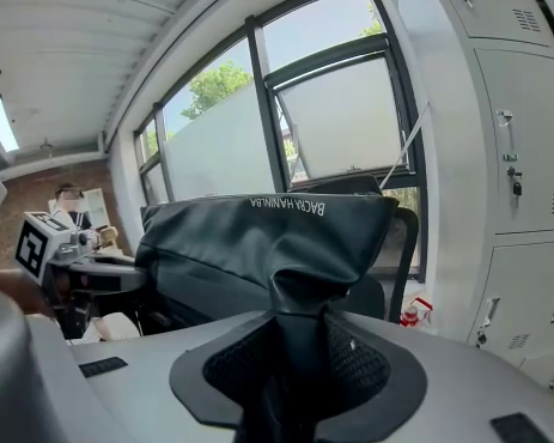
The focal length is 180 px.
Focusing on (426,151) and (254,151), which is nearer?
(426,151)

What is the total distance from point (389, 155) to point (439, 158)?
1.972 ft

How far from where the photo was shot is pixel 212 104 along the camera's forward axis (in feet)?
5.015

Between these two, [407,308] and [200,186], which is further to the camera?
[200,186]

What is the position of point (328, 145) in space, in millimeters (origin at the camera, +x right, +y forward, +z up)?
(371, 1240, 565)

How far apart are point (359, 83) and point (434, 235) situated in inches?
40.40

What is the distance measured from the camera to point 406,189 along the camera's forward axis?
924mm

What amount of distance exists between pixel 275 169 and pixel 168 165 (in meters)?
1.744

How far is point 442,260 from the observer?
22.53 inches

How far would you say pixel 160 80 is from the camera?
1586mm

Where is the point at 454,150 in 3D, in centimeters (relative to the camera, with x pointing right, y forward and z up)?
(52.3, 37.3, 22.1)

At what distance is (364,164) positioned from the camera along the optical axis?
1.175m

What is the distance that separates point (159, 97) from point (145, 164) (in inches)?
42.92

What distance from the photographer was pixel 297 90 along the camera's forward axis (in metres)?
1.143

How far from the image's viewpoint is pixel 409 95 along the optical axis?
68.9 cm

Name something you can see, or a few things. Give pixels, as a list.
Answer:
- bag (256, 235)

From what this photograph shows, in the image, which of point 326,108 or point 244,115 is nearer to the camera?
point 326,108

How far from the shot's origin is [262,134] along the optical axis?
1.316 meters
